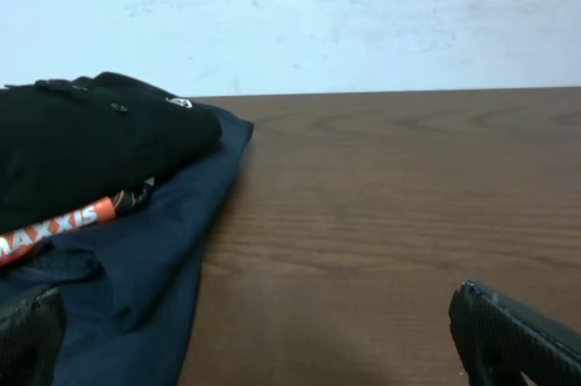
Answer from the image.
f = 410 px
[request] The clothes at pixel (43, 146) are to the right of the end effector, true?
[reply] no
[request] Would the gripper still be short of the clothes after advancing 30 cm in the direction it points?
[reply] no
